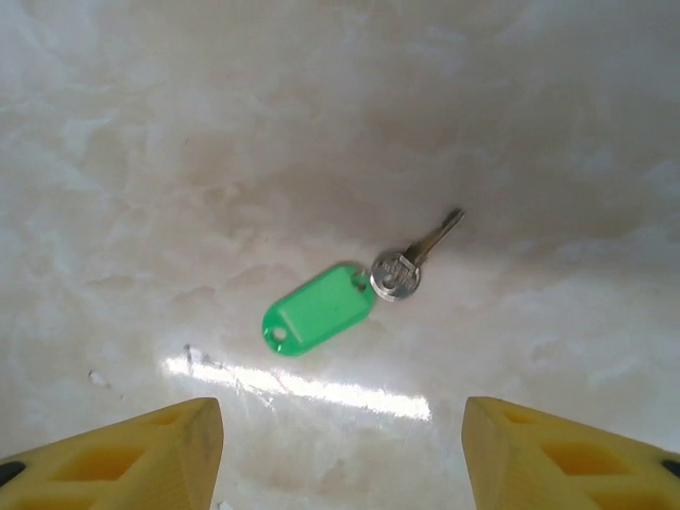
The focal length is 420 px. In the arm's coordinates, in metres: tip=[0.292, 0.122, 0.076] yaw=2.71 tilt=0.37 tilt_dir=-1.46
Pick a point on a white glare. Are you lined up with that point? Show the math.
White glare: pixel (299, 386)
Spot straight below the gripper: (376, 329)
Gap right in the image ~ -0.032 m
Gap up in the image ~ -0.027 m
Image right, in the arm's axes = (cos(yaw), sin(yaw)) = (cos(2.71), sin(2.71)) = (-0.908, 0.418)
Image up, in the arm's axes = (-sin(yaw), cos(yaw)) = (-0.418, -0.908)
Move = gap right * image right + gap up * image up = -0.032 * (-0.908, 0.418) + (-0.027) * (-0.418, -0.908) = (0.040, 0.011) m
Goal = tip + move = (0.292, 0.122) + (0.040, 0.011) = (0.332, 0.133) m
Length of the move = sqrt(0.040**2 + 0.011**2) = 0.041 m
Lined up (within 0.02 m)? 0.041 >= 0.02, so no
